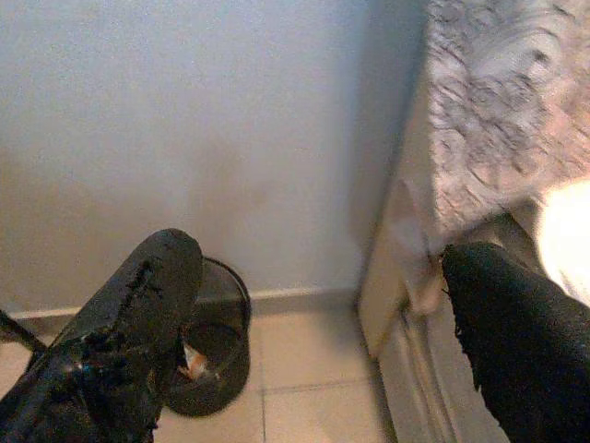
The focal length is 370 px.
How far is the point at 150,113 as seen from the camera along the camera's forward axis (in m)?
0.423

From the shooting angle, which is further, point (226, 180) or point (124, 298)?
point (226, 180)

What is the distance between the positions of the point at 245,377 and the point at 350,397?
0.226m

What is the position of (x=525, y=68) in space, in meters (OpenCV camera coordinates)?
(0.126, -0.082, 0.205)

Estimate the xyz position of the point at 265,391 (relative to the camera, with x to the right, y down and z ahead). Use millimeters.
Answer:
(-62, 363, 789)

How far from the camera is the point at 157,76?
0.390 m

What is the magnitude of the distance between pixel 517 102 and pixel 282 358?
72.0 cm

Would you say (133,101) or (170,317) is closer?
(170,317)

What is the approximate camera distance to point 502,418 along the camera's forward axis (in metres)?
0.073

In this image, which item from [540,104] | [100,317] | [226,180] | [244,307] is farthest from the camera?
[244,307]

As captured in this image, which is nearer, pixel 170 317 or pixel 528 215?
pixel 170 317

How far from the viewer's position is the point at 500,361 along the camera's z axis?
0.075 metres

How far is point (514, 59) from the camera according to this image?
20.4 cm

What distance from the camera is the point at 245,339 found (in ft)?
2.350

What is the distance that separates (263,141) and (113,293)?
410 millimetres

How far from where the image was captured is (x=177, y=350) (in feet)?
0.259

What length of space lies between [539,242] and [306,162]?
29.3cm

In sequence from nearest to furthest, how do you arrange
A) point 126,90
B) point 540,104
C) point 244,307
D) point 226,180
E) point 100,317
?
point 100,317 < point 540,104 < point 126,90 < point 226,180 < point 244,307

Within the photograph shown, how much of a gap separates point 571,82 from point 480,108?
0.046 metres

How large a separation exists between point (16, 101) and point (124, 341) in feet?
1.499

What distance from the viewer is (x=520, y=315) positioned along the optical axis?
0.071 metres

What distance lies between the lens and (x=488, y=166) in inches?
9.20

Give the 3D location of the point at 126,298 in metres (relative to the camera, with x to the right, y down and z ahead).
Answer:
(-0.031, 0.015, 0.068)
